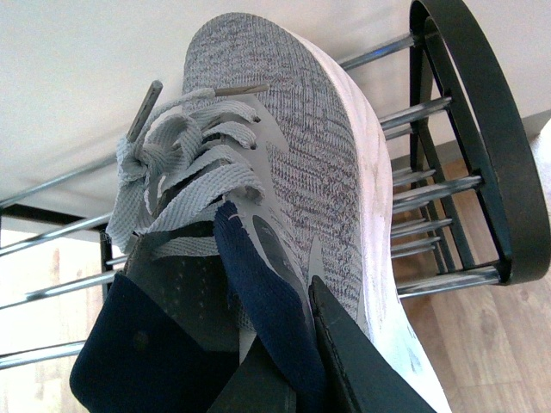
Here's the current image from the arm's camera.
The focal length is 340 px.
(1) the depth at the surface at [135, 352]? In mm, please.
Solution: 93mm.
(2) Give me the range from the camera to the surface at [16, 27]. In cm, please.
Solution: 24.1cm.
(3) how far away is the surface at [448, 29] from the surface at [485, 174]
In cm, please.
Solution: 8.3cm.
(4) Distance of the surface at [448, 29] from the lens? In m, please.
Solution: 0.179m.
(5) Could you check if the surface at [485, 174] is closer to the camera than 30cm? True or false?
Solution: True.
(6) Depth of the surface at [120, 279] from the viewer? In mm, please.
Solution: 94mm.
